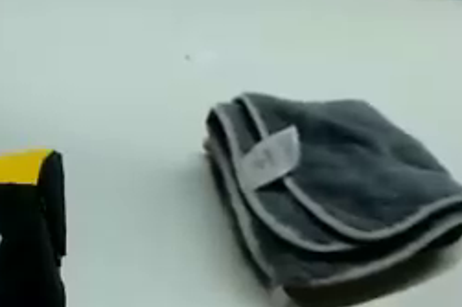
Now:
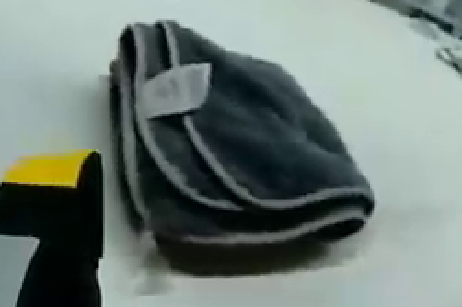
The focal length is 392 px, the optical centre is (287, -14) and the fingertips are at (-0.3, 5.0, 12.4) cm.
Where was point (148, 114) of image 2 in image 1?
[252, 186]
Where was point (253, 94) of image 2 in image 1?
[338, 136]
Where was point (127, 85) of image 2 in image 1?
[226, 164]
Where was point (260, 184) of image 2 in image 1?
[365, 219]
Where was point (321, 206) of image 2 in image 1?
[424, 223]
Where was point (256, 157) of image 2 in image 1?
[356, 196]
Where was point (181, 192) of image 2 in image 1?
[298, 246]
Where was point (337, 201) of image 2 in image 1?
[438, 214]
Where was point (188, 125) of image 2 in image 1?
[290, 185]
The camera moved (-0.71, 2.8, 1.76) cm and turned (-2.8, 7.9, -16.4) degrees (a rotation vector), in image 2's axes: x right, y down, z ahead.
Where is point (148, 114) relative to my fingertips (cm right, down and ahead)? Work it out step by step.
Match in image 1: (252, 186)
Lens distortion: too large to triangulate
Depth by eye ≈ 22.1 cm
Right of the camera ≈ -8.6 cm
Down from the camera ≈ 7.9 cm
From the fingertips = (right, down, depth) - fingertips = (-8.6, 7.9, 22.1) - (-0.3, 5.0, 12.4) = (-8.3, 2.9, 9.7) cm
Is that point where the fingertips would close? no
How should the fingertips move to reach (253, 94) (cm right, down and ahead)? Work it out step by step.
Match in image 1: (338, 136)
Lens distortion: too large to triangulate
Depth by eye ≈ 29.4 cm
Right of the camera ≈ -2.7 cm
Down from the camera ≈ 8.3 cm
From the fingertips = (right, down, depth) - fingertips = (-2.7, 8.3, 29.4) - (-0.3, 5.0, 12.4) = (-2.4, 3.3, 17.0) cm
Is that point where the fingertips would close? no
